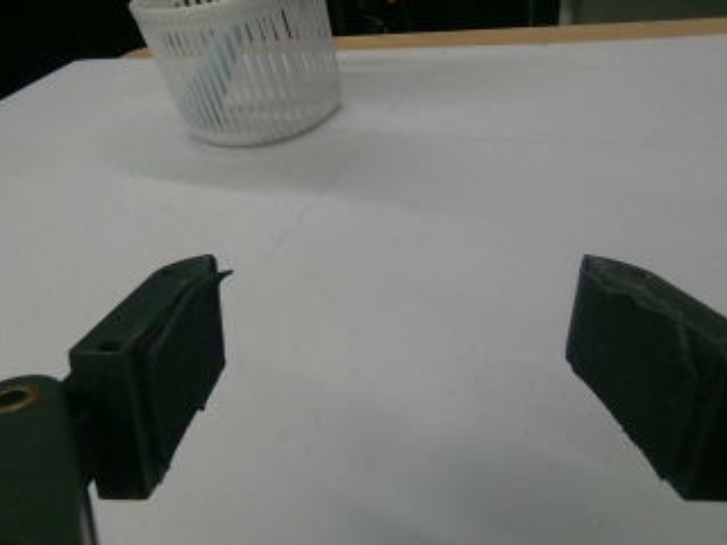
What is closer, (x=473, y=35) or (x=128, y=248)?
(x=128, y=248)

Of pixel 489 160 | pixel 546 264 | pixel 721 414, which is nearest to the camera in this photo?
pixel 721 414

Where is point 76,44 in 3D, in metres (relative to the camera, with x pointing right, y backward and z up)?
(-0.750, -1.266, 0.596)

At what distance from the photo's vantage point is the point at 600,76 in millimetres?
327

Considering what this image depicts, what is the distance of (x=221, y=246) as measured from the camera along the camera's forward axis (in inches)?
10.30

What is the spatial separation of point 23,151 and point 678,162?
0.496 metres

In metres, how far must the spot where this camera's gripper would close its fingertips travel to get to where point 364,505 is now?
0.073

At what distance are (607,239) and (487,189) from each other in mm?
66

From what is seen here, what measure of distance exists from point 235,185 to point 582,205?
20.1 cm

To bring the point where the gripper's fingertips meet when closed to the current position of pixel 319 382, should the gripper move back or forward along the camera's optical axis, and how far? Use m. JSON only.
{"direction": "forward", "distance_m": 0.071}

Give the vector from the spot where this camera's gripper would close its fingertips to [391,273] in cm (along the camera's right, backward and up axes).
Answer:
(0.5, -10.8, 0.6)

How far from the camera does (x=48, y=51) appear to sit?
119.5cm

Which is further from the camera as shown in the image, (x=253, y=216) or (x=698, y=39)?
(x=698, y=39)

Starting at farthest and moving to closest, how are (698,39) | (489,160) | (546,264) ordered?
(698,39), (489,160), (546,264)

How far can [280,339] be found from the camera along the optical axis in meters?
0.203

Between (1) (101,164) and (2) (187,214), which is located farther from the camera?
(1) (101,164)

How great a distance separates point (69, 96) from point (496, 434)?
0.570m

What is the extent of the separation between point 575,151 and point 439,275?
11.7 cm

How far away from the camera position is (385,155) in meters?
0.301

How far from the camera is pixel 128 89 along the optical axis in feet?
1.656

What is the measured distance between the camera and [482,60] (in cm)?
38.5

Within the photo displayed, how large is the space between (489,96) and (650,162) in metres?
0.123

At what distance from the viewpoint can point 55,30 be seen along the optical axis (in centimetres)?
121.0

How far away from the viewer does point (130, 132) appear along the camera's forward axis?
412 mm

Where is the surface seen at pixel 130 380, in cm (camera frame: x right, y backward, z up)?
(-3.2, -6.7, -1.5)

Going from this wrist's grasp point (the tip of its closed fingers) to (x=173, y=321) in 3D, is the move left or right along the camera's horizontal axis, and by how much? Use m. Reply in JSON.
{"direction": "left", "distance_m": 0.037}

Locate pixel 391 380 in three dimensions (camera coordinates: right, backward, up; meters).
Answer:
(0.010, -0.179, -0.039)
